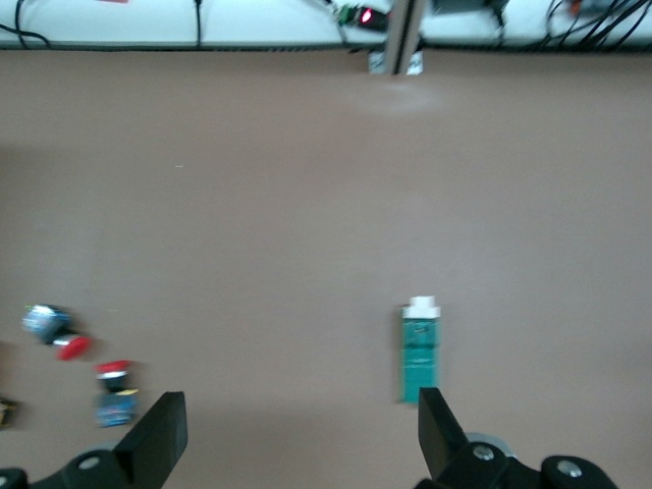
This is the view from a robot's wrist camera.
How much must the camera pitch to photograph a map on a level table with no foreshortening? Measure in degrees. 11
